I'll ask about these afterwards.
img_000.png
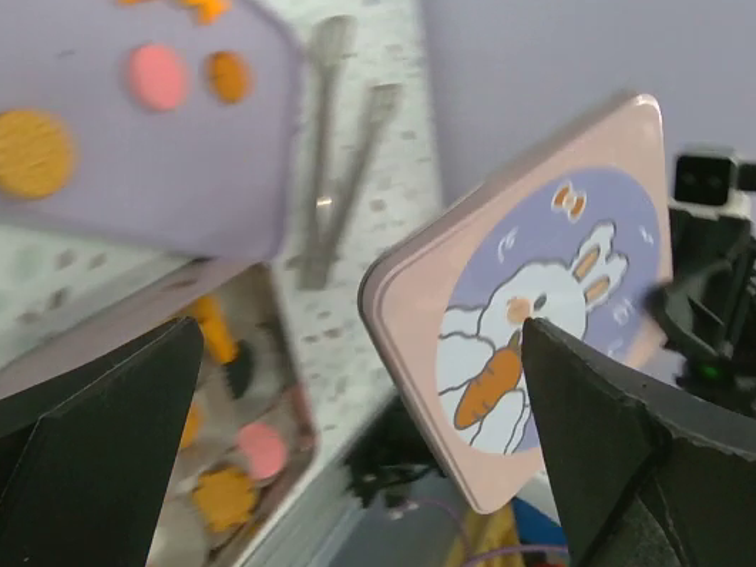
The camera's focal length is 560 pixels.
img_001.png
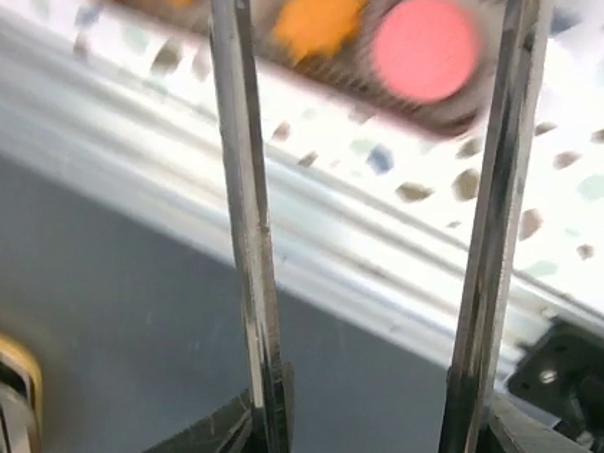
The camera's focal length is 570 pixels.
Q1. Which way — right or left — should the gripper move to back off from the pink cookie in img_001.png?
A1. left

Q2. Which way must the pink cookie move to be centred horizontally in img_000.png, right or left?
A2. right

